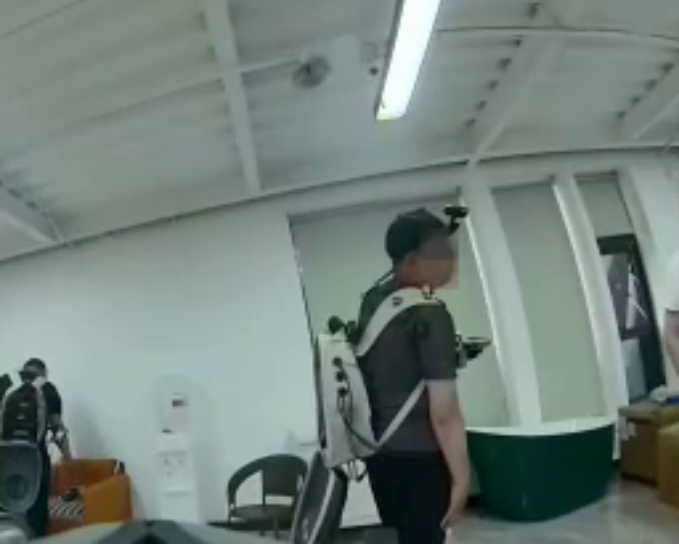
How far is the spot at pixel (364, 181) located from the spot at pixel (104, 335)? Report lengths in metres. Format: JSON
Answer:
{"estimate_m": 2.690}
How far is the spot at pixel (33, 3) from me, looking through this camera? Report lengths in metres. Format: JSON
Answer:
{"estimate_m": 1.295}
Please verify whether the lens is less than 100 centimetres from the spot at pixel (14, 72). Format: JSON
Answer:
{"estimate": false}
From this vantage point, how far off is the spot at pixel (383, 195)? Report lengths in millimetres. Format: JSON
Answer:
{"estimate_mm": 3745}
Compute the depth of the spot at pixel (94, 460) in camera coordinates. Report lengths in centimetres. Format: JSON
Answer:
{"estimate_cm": 266.6}
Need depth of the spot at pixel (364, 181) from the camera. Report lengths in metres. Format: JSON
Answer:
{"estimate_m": 3.766}
